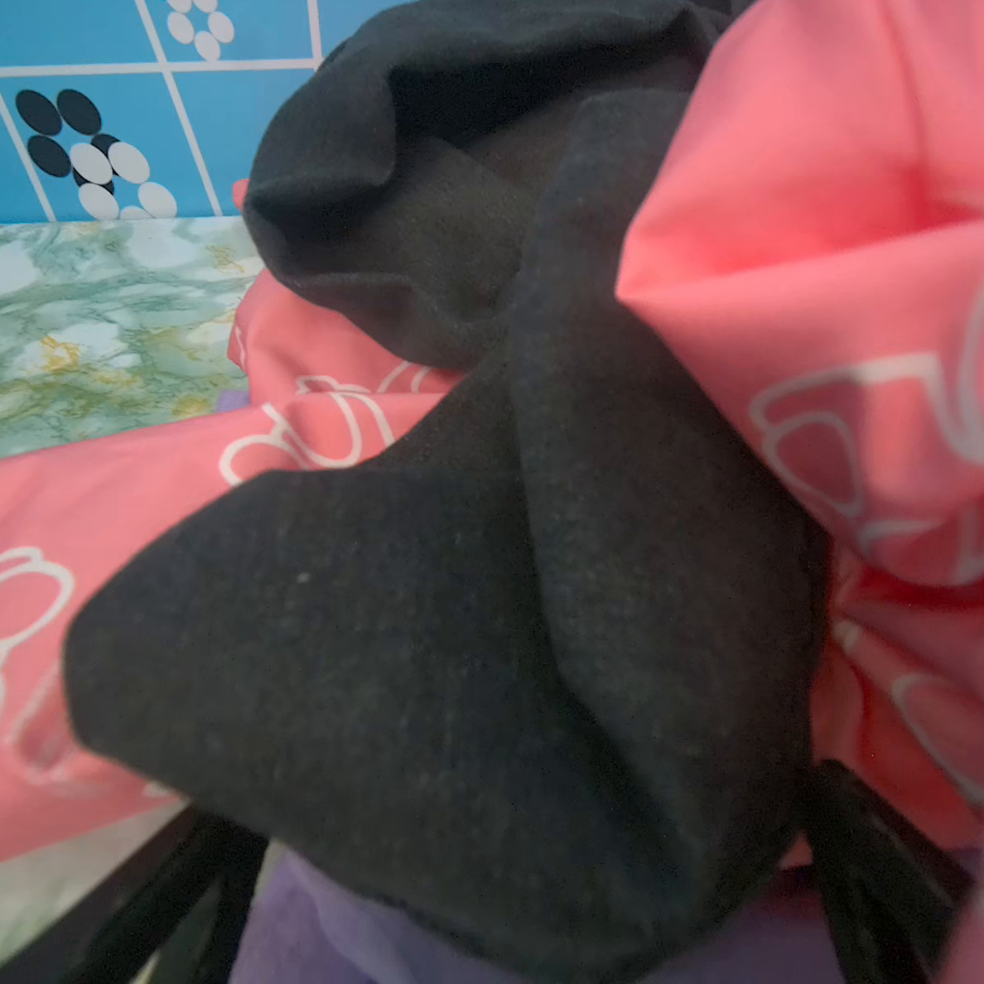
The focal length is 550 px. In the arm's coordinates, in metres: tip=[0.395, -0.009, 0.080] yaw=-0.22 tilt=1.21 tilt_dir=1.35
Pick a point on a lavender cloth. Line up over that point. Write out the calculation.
Lavender cloth: pixel (320, 937)
Spot straight below the gripper: (524, 866)
Gap right in the image ≈ -0.046 m
Gap up in the image ≈ -0.014 m
Image right, in the arm's axes = (cos(yaw), sin(yaw)) = (cos(-0.22), sin(-0.22)) = (0.976, -0.218)
Image up, in the arm's axes = (-sin(yaw), cos(yaw)) = (0.218, 0.976)
Move = gap right × image right + gap up × image up = -0.046 × (0.976, -0.218) + (-0.014) × (0.218, 0.976) = (-0.048, -0.004) m
New position = tip + move = (0.395, -0.009) + (-0.048, -0.004) = (0.347, -0.013) m
Distance to move = √((-0.048)² + (-0.004)²) = 0.048 m
Lined up to begin with (within 0.02 m)? 0.048 ≥ 0.02, so no
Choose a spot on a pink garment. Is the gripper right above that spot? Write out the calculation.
Pink garment: pixel (956, 157)
Spot straight below the gripper: (524, 866)
Gap right in the image ≈ 0.047 m
Gap up in the image ≈ 0.039 m
Image right, in the arm's axes = (cos(yaw), sin(yaw)) = (cos(-0.22), sin(-0.22)) = (0.976, -0.218)
Image up, in the arm's axes = (-sin(yaw), cos(yaw)) = (0.218, 0.976)
Move = gap right × image right + gap up × image up = 0.047 × (0.976, -0.218) + 0.039 × (0.218, 0.976) = (0.054, 0.028) m
New position = tip + move = (0.395, -0.009) + (0.054, 0.028) = (0.449, 0.019) m
Distance to move = √(0.054² + 0.028²) = 0.061 m
Lined up (within 0.02 m)? 0.061 ≥ 0.02, so no
